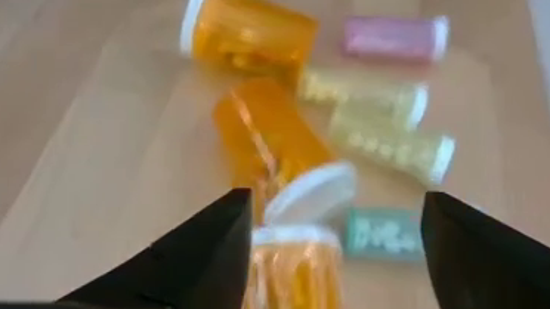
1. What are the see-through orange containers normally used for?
Holding pills or medicine
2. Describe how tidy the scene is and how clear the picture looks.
The items are scattered loosely, with several tipped over and bunched close together. The picture is quite blurry, so any writing on the items can't be read.
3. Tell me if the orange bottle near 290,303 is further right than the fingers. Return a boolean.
false
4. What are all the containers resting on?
The containers are resting on a light brown surface.
